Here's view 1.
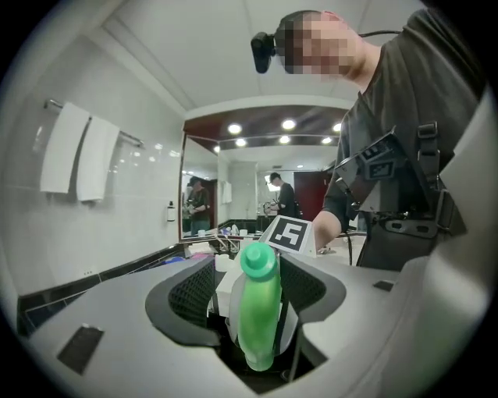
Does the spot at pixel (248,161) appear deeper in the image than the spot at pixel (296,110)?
yes

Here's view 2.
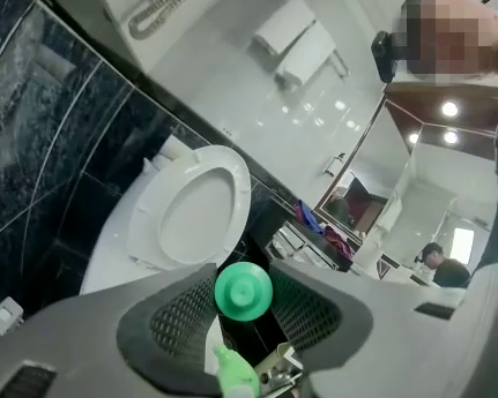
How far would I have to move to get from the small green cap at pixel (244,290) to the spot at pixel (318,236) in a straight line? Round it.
approx 0.6m

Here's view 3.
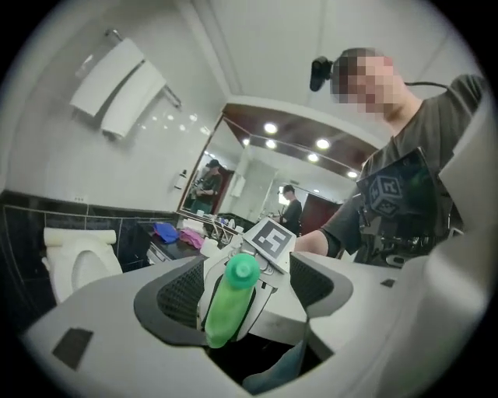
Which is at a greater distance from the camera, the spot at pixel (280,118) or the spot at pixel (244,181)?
That would be the spot at pixel (244,181).

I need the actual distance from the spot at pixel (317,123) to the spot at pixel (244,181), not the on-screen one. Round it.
Looks like 1.7m.

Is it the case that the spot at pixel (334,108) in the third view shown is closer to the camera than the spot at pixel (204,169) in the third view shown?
yes

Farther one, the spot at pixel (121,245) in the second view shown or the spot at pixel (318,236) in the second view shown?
Farther: the spot at pixel (318,236) in the second view shown

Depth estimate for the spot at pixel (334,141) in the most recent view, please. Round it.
The spot at pixel (334,141) in the most recent view sits about 0.8m away.

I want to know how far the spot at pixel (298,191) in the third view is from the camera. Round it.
I'd say 2.4m.

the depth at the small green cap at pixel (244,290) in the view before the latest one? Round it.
0.1m from the camera.

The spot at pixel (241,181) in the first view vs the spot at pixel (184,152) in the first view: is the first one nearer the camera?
no

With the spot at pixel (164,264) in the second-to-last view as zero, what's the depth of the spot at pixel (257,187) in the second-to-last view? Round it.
0.4m behind.

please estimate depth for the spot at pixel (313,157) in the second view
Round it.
Roughly 1.0m.

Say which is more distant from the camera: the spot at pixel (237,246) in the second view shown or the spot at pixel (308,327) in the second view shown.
It's the spot at pixel (237,246) in the second view shown.

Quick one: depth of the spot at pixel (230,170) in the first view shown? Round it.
2.6m, roughly.

